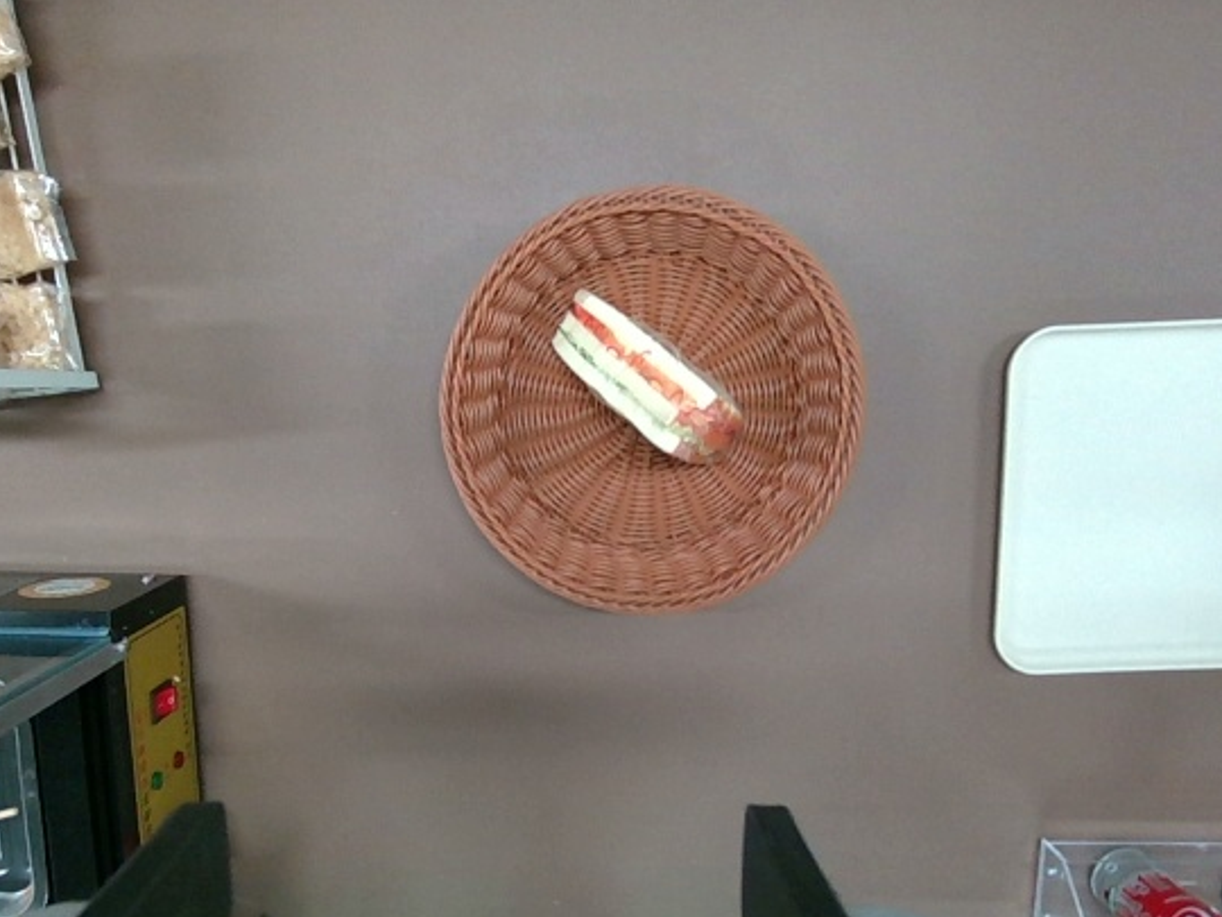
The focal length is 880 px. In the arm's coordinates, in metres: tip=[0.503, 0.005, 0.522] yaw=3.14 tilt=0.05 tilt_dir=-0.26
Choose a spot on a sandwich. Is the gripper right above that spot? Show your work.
Sandwich: at (648, 376)
Spot straight below the gripper: (569, 502)
Offset right in the image ≈ 0.053 m
Offset up in the image ≈ 0.090 m
Image right, in the arm's axes = (cos(yaw), sin(yaw)) = (cos(3.14), sin(3.14)) = (-1.000, 0.002)
Image up, in the arm's axes = (-sin(yaw), cos(yaw)) = (-0.002, -1.000)
Move = offset right × image right + offset up × image up = 0.053 × (-1.000, 0.002) + 0.090 × (-0.002, -1.000) = (-0.053, -0.090) m
Goal = tip + move = (0.503, 0.005) + (-0.053, -0.090) = (0.450, -0.085) m
Length of the move = √((-0.053)² + (-0.090)²) = 0.104 m
Lined up (within 0.02 m)? 0.104 ≥ 0.02, so no
